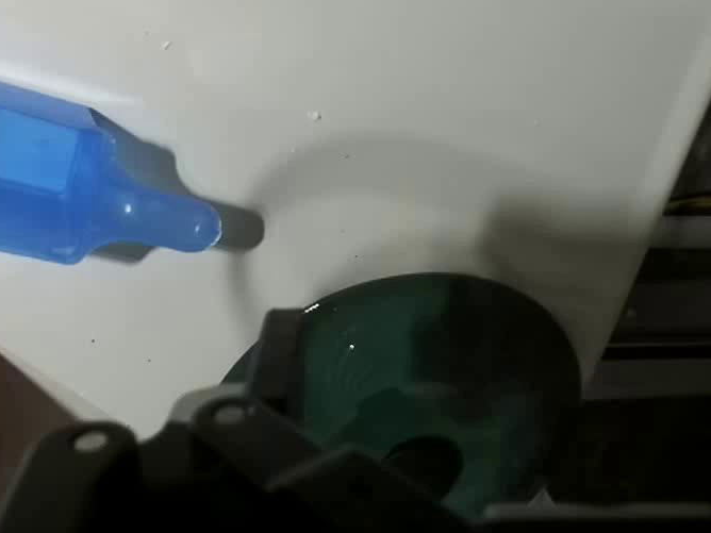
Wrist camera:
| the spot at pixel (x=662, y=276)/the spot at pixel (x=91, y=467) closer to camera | the spot at pixel (x=91, y=467) |
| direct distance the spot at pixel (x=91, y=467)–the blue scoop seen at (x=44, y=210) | 10.1 inches |
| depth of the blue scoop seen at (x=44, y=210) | 13.1 inches |
